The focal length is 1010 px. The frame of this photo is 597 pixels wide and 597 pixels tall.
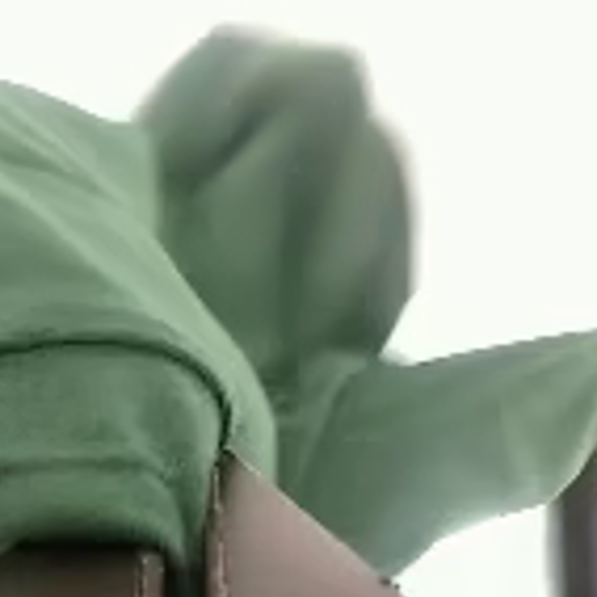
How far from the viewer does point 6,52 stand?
0.425 m

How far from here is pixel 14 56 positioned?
42.8 cm

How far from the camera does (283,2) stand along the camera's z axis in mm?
588

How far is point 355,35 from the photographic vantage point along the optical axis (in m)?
0.625

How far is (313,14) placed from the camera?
60.3 cm
